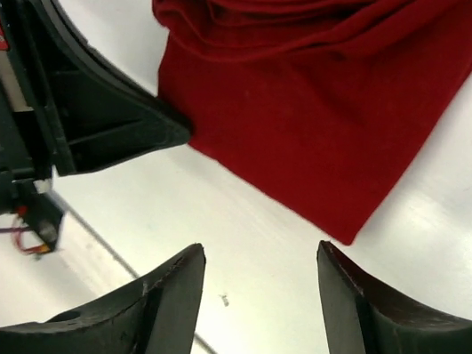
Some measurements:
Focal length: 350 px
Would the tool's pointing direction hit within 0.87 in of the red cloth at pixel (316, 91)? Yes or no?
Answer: no
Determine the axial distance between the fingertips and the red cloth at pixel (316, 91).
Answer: 10.2 cm
